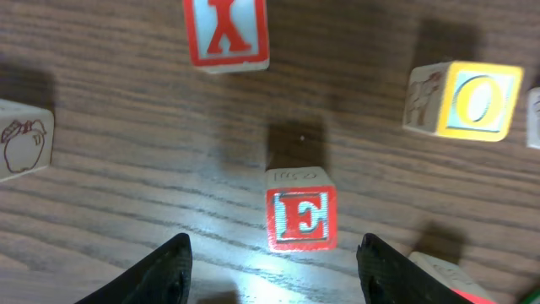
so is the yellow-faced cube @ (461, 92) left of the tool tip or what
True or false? False
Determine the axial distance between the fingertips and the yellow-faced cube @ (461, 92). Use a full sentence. The gripper's remaining advance to be level with the yellow-faced cube @ (461, 92) is 3.6 cm.
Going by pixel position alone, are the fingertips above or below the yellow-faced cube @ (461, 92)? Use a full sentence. The fingertips appear below the yellow-faced cube @ (461, 92) in the photo.
